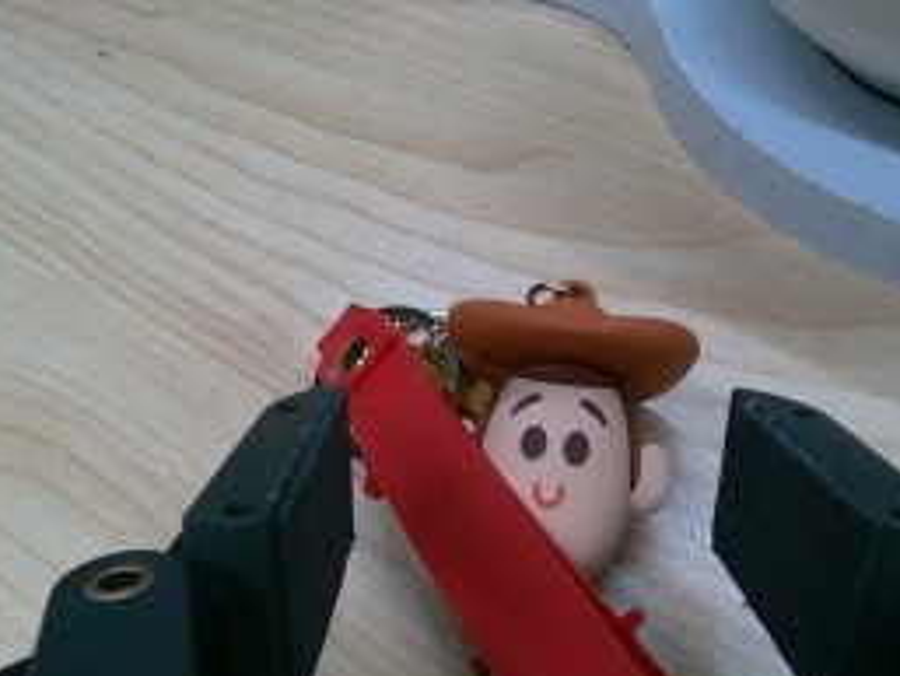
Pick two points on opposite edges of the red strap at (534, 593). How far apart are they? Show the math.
Real span ~ 1.7 cm
Endpoints: (473, 643), (571, 564)
Span in pixels = sqrt((571 - 473)**2 + (643 - 564)**2) = 126 px
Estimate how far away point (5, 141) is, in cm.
20.3
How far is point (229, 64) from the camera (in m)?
0.21
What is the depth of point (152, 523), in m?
0.14
